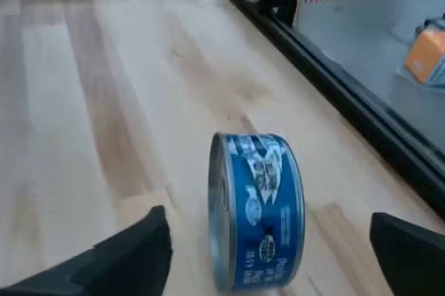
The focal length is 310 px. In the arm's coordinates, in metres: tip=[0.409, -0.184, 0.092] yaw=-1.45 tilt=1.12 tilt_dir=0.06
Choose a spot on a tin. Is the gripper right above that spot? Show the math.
Tin: at (257, 211)
Where the gripper would land: (262, 266)
Gap right in the picture ≈ -0.004 m
Gap up in the picture ≈ 0.016 m
Picture right, in the arm's axes = (cos(yaw), sin(yaw)) = (cos(-1.45), sin(-1.45)) = (0.121, -0.993)
Picture up, in the arm's axes = (-sin(yaw), cos(yaw)) = (0.993, 0.121)
Move = gap right * picture right + gap up * picture up = -0.004 * (0.121, -0.993) + 0.016 * (0.993, 0.121) = (0.015, 0.006) m
Goal = tip + move = (0.409, -0.184) + (0.015, 0.006) = (0.424, -0.178) m
Distance to move = sqrt(0.015^2 + 0.006^2) = 0.016 m
Lined up (within 0.02 m)? 0.016 < 0.02, so yes
